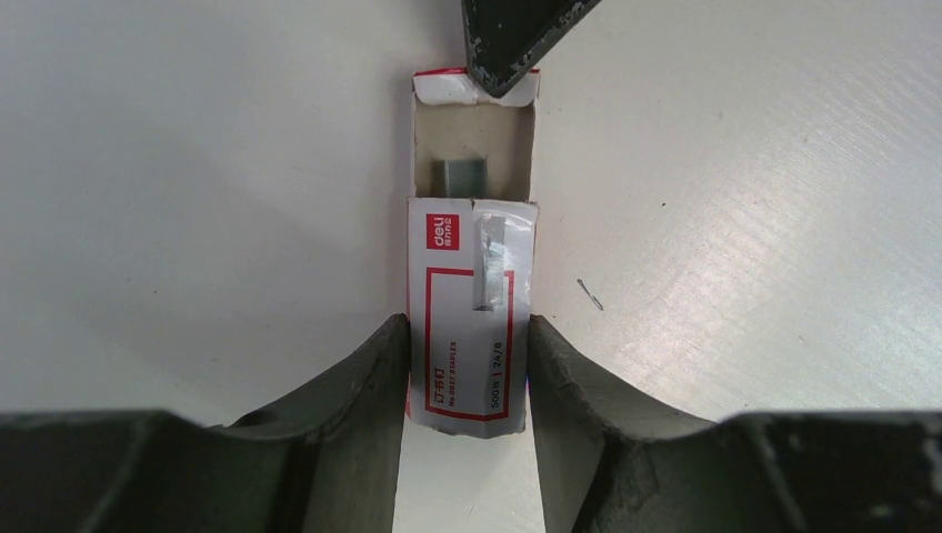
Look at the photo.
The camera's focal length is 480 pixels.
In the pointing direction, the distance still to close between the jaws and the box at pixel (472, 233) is 9 mm.
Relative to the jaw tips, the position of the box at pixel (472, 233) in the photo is higher.
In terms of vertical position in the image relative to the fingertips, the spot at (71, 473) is further down.
